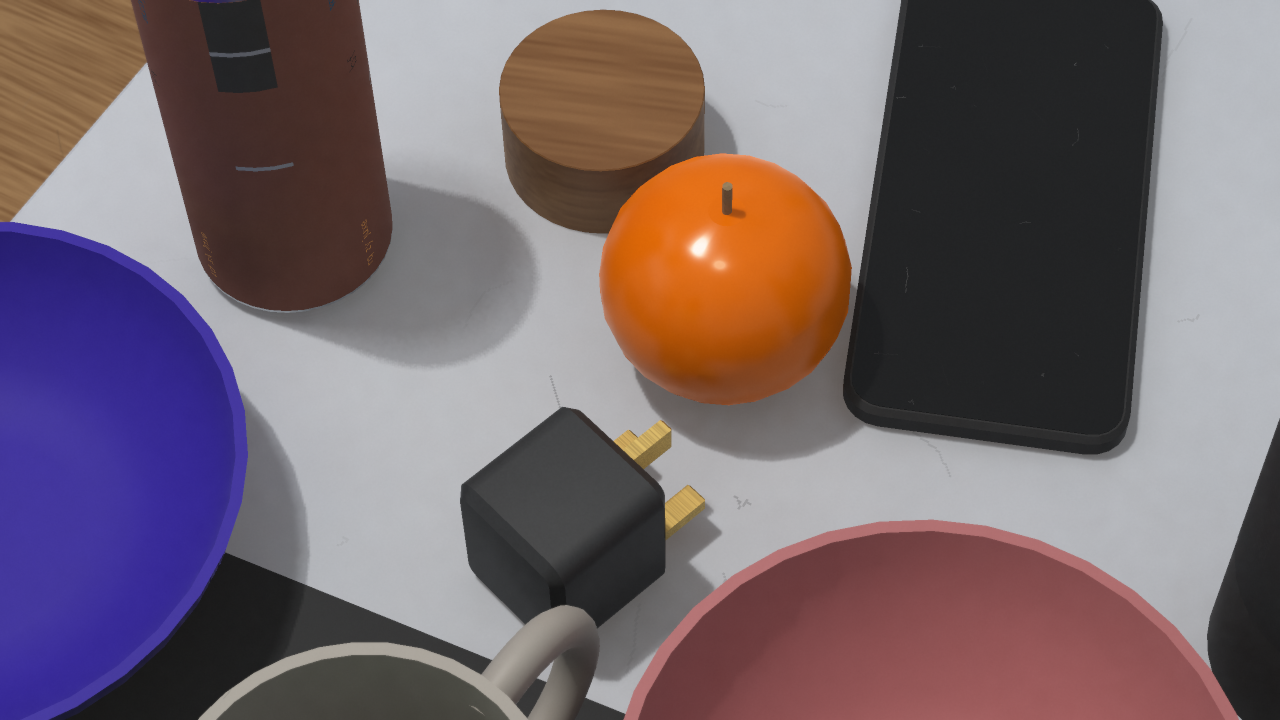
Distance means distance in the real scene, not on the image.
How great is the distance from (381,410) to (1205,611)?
0.707ft

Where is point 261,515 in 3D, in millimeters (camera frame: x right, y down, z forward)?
(-96, 39, 682)

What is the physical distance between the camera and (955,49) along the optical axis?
0.751 metres

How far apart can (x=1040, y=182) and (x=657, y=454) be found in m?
0.142

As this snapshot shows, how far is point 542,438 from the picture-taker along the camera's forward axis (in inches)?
25.34

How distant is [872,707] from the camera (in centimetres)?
63.8

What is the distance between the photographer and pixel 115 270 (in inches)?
26.74

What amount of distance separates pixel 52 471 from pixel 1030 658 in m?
0.251

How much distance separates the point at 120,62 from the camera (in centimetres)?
169.1

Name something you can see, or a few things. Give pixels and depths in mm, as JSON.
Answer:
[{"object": "plug", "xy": [572, 518], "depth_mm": 632}]

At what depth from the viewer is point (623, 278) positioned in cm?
66.5

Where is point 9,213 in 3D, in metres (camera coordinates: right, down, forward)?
(-0.382, -0.089, 1.628)

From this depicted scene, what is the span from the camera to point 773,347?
0.659 metres

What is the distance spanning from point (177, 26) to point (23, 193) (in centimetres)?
105.5

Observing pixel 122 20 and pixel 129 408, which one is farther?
pixel 122 20

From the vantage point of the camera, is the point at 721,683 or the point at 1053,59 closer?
the point at 721,683

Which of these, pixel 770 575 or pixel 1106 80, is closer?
pixel 770 575

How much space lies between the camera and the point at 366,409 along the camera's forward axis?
69.9 cm
